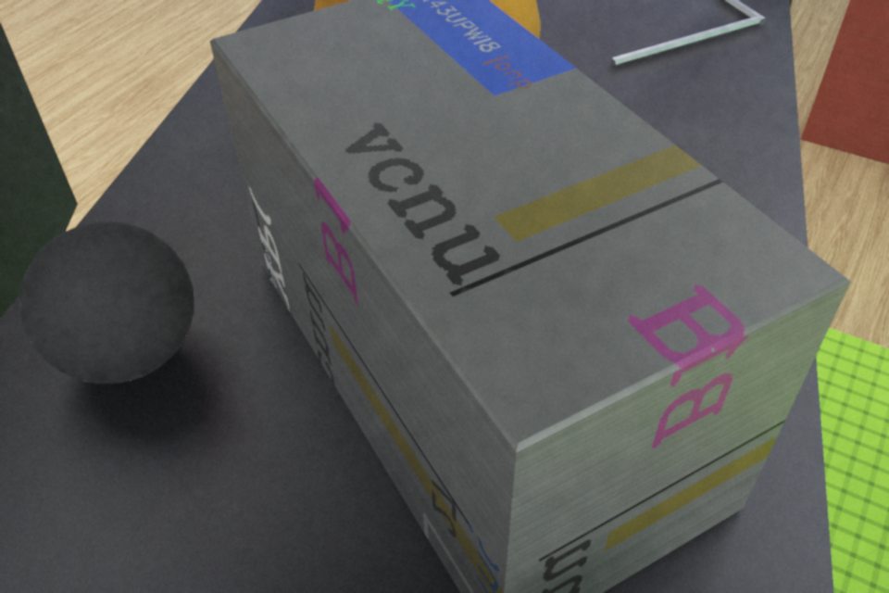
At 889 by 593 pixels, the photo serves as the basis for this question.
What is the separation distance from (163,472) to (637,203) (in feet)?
0.410

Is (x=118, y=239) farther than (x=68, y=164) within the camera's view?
No

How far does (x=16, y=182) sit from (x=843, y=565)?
50.6cm

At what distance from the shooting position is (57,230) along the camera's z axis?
1.730 feet

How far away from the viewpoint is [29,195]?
0.491 meters

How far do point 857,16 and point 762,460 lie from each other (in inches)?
69.73

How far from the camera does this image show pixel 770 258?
0.455 ft

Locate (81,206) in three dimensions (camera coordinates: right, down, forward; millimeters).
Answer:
(-762, -190, 1768)

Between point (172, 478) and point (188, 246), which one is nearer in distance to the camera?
point (172, 478)

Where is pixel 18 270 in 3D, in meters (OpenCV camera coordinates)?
(-0.241, -0.015, 0.477)

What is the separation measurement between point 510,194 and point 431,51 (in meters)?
0.052

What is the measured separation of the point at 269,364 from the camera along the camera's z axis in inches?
8.62

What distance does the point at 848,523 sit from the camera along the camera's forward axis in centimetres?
47.5

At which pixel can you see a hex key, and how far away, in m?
(696,37), 0.325 m

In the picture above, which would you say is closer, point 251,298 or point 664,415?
point 664,415

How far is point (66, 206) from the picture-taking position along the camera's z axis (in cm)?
53.9

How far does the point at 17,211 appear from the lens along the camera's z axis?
0.476 meters

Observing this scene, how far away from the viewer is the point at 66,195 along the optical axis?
21.21 inches
